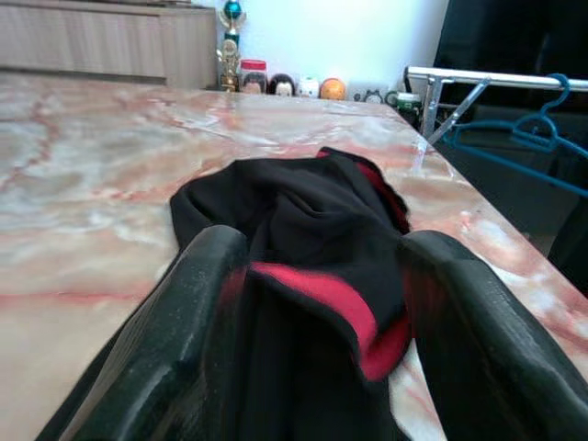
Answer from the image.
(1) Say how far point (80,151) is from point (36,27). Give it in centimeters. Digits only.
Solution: 71.2
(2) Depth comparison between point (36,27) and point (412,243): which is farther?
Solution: point (36,27)
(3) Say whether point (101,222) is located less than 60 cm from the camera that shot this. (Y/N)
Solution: Y
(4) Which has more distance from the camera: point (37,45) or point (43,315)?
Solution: point (37,45)
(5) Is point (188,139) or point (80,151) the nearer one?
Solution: point (80,151)
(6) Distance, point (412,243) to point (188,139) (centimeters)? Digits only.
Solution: 51.7
